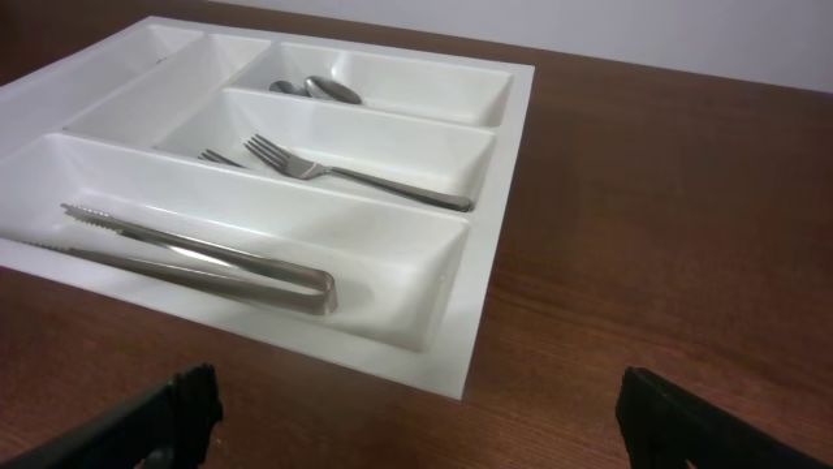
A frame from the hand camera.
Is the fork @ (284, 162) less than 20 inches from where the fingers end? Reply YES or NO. YES
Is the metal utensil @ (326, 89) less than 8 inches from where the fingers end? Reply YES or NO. NO
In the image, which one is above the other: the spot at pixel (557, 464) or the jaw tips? the jaw tips
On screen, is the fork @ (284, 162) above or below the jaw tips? above
